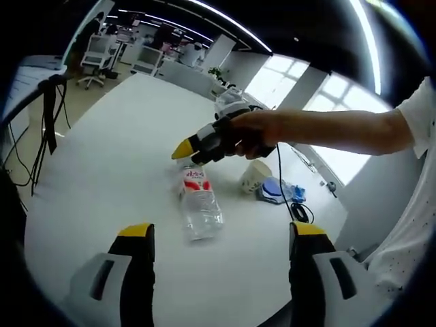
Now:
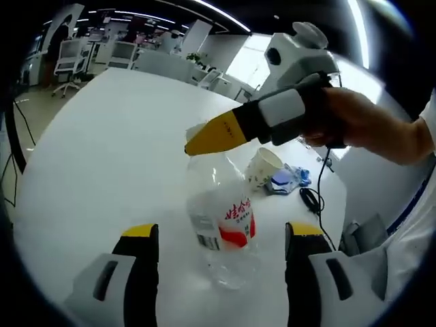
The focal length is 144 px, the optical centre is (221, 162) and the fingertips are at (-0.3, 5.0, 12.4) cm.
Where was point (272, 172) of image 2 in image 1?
[262, 179]
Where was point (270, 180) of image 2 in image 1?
[261, 188]
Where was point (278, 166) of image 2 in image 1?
[267, 175]
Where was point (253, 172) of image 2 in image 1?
[246, 177]
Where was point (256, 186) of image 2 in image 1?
[248, 190]
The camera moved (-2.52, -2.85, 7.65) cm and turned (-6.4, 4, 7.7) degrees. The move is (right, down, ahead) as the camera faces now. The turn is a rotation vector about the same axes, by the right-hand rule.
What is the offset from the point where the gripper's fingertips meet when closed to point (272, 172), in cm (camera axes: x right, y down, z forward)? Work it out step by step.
Match in image 1: (262, 179)
Lens distortion: too large to triangulate
Depth ≈ 27.7 cm
Right of the camera ≈ 10.3 cm
Down from the camera ≈ 2.0 cm
From the fingertips = (right, down, depth) − fingertips = (10.3, 2.0, 27.7) − (-0.3, 5.0, 12.4) = (10.6, -3.0, 15.3) cm
Between the fingers? no
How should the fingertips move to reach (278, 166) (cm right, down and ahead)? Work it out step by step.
Match in image 1: (267, 175)
Lens distortion: small
Without the rotation = (267, 175) rotated by (6.4, -4, -7.7) degrees = (256, 153)
Shift in x = 256 − 278 = -22 px
Pixels from centre = 256 − 221 = 35 px
Depth = (focal length × move right − pixels from centre × move ahead) / shift = (144 × (-2.52) − 35 × 7.65) / (-22) = (-362.88 − 267.75) / (-22) = -630.63 / (-22) = 28.7 cm
Right of the camera ≈ 12.1 cm
Down from the camera ≈ 1.0 cm
From the fingertips = (right, down, depth) − fingertips = (12.1, 1.0, 28.7) − (-0.3, 5.0, 12.4) = (12.4, -4.0, 16.3) cm
Between the fingers? no
